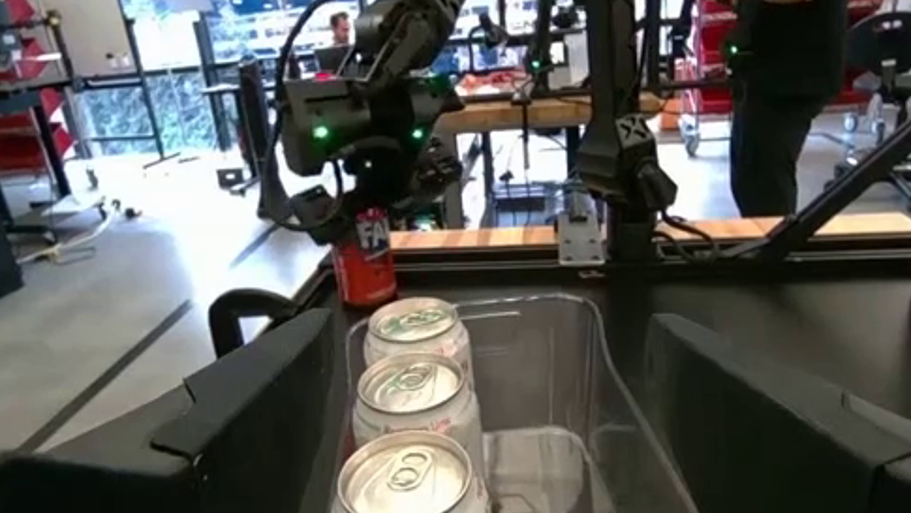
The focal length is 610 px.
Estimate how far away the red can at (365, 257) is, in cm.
67.2
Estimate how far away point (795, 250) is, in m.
0.677
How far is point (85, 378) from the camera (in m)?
2.233
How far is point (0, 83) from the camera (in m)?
3.553
